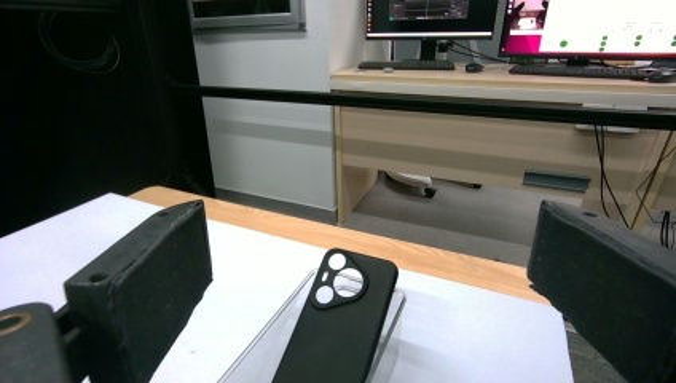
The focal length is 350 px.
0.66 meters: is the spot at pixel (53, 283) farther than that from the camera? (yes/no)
no
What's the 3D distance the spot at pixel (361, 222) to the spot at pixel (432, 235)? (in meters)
0.37
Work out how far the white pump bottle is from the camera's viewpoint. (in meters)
not in this picture
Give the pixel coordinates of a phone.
(338, 324)
